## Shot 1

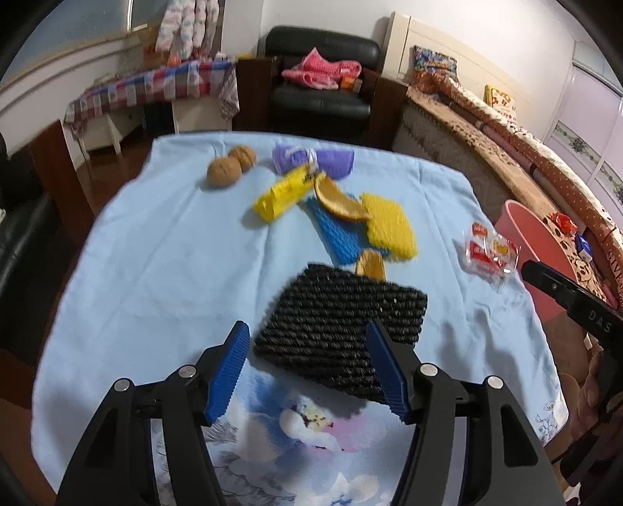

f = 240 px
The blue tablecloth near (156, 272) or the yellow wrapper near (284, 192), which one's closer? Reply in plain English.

In this photo, of the yellow wrapper near (284, 192) and the blue tablecloth near (156, 272), the one closer to the camera is the blue tablecloth.

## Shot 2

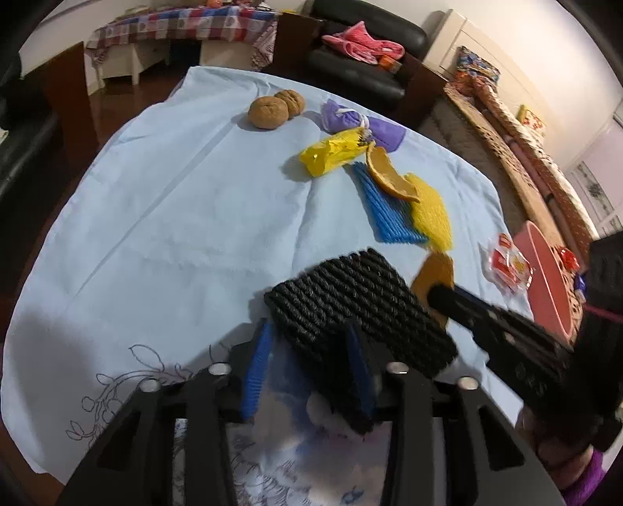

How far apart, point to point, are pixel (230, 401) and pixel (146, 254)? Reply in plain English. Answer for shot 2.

Straight-line distance, pixel (230, 401) to pixel (146, 254): 106 mm.

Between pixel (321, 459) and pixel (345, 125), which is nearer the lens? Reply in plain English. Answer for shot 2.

In the comparison between pixel (345, 125) and pixel (321, 459), the closer to the camera is pixel (321, 459).

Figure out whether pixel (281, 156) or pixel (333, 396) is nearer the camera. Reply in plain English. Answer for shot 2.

Measured from the camera, the closer of pixel (333, 396) and pixel (281, 156) is pixel (333, 396).

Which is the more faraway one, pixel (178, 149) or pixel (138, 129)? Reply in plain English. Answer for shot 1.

Of pixel (178, 149) and pixel (138, 129), the one with the larger depth is pixel (138, 129).

